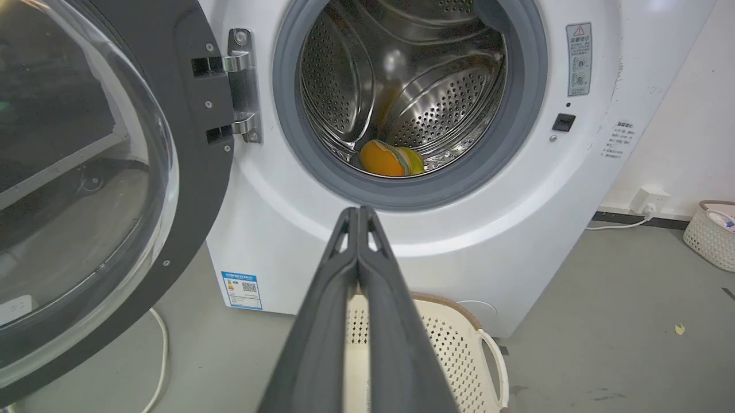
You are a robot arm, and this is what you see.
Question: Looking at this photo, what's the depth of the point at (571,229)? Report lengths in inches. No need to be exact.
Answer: 16

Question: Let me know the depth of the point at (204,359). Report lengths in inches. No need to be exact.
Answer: 21

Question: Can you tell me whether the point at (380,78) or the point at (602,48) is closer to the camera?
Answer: point at (602,48)

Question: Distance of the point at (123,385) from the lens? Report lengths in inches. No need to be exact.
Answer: 19

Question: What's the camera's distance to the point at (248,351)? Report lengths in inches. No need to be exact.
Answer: 22

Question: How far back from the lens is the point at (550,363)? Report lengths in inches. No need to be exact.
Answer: 23

